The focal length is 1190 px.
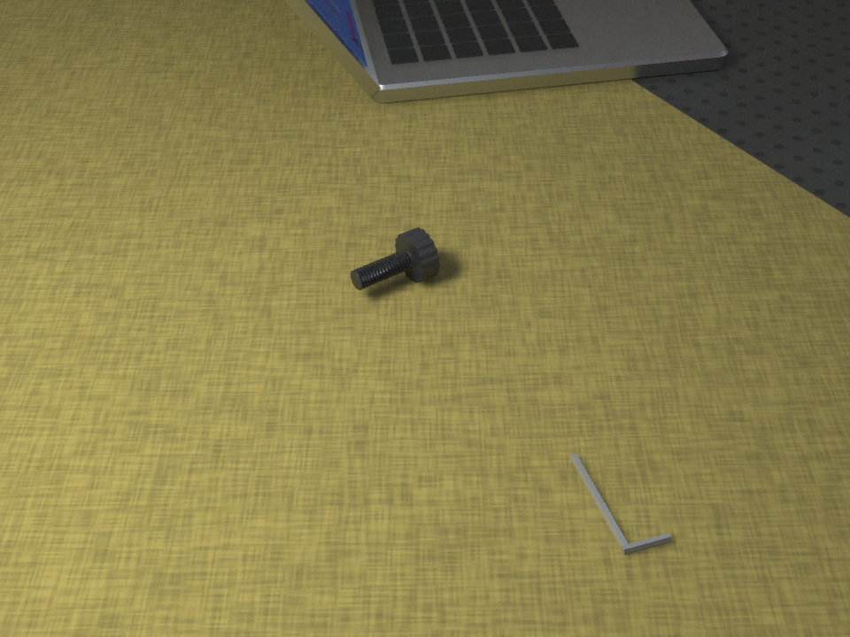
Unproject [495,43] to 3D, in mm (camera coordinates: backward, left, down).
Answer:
(-700, -41, -162)

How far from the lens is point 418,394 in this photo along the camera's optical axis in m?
0.495

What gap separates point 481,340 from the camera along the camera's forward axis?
520 mm

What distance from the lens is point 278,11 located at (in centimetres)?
76.8

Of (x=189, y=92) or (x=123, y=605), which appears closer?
(x=123, y=605)

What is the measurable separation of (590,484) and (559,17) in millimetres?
369

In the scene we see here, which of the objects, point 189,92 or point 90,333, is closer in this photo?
point 90,333

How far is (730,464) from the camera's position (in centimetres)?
46.3

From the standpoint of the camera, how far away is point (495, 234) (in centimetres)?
58.0

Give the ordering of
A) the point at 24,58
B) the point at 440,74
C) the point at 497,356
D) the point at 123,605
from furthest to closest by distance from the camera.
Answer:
the point at 24,58, the point at 440,74, the point at 497,356, the point at 123,605

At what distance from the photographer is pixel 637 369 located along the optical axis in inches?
19.87

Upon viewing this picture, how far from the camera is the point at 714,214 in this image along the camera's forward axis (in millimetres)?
590

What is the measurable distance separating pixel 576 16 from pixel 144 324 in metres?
0.348

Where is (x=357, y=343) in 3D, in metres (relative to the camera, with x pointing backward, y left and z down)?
(-0.520, 0.030, 0.011)

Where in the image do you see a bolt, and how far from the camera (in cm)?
(406, 259), 54.1 cm

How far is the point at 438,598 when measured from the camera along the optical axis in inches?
16.40

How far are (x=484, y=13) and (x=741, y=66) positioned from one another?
0.157 meters

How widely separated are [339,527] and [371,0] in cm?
41.4
